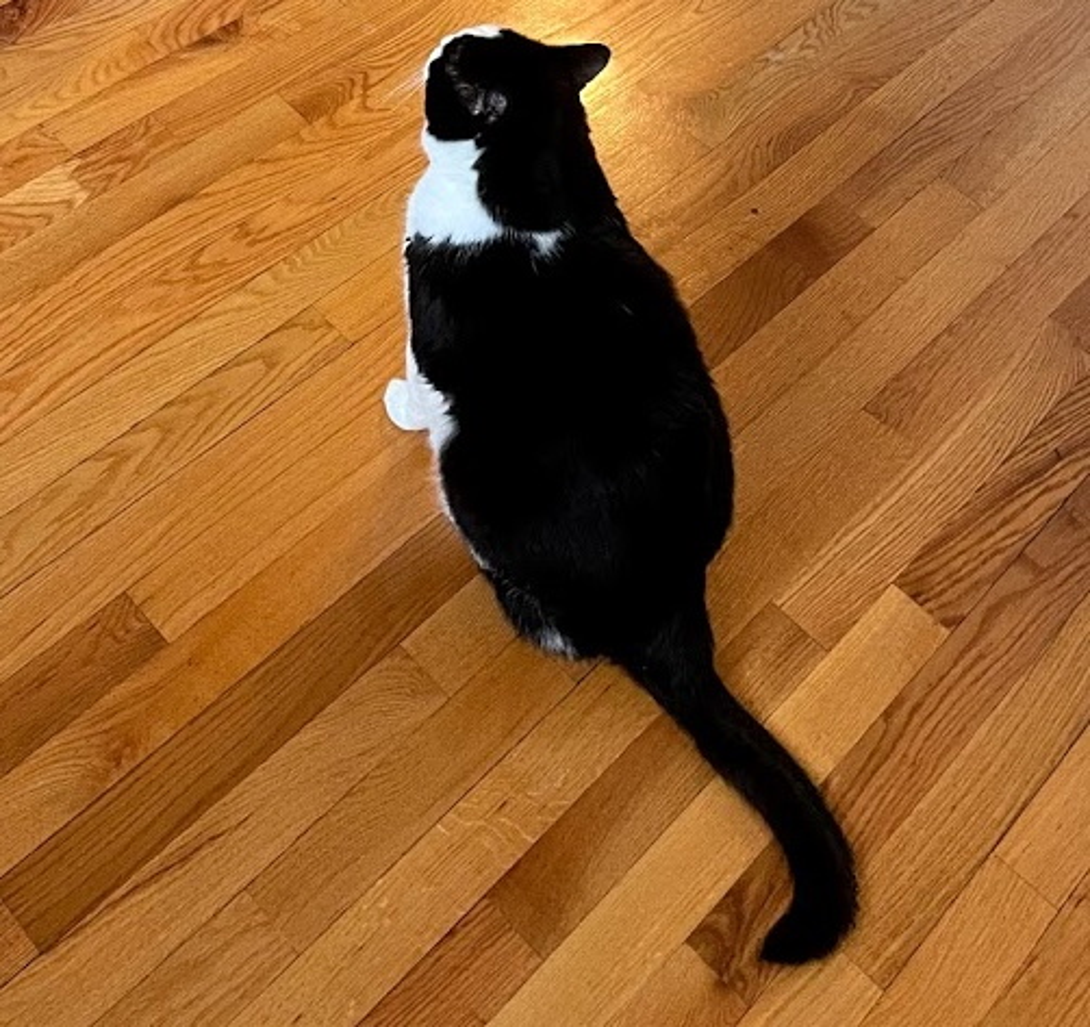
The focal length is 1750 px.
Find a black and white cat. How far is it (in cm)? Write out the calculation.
Location: (582, 424)
Edges: (439, 46), (791, 958)
Size in the image = sqrt((791 - 439)^2 + (958 - 46)^2) = 978 px
Physical size: about 62.0 cm
Depth = focal length * physical size / size in the image = 1750 * 62.0 / 978 = 110.9 cm
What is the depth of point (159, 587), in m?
1.242
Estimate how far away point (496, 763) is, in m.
1.196
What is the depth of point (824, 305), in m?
1.415
